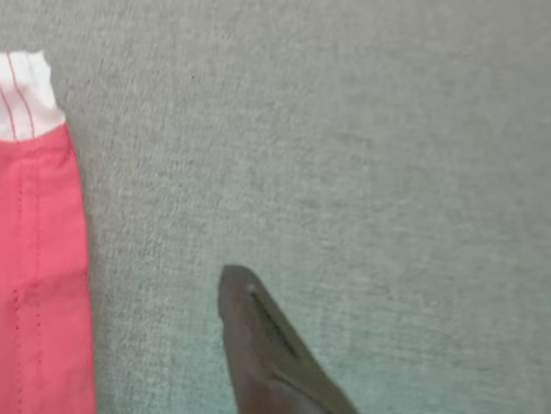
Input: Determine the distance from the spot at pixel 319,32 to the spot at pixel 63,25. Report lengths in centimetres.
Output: About 8.9 cm
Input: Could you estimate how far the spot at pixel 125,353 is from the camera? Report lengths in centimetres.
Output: About 13.2 cm
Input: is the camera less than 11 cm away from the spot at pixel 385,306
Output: No
